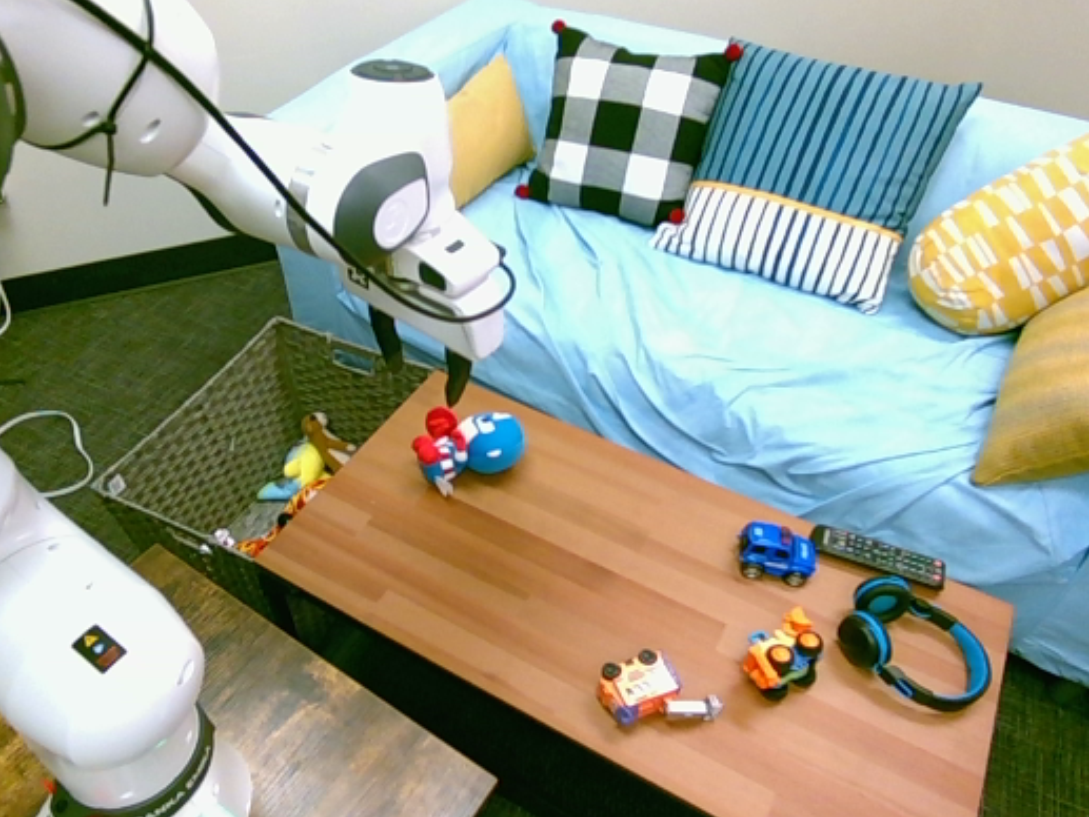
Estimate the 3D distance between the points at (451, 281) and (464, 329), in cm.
5.9
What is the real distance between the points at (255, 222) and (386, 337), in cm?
26.9
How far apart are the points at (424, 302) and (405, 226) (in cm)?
15.4
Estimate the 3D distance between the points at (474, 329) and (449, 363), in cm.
9.2
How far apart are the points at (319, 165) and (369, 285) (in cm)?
22.1
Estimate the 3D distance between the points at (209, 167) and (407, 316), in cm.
40.0
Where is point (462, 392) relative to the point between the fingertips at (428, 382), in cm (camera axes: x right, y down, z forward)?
3.8, 1.4, -2.7
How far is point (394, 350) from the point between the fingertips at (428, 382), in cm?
5.1
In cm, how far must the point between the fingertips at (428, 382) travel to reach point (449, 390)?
5.2
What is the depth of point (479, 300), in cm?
77.1
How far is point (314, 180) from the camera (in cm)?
64.1
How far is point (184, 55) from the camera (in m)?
0.42
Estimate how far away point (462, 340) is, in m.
0.81
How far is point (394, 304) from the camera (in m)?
0.85
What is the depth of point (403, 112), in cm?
65.4
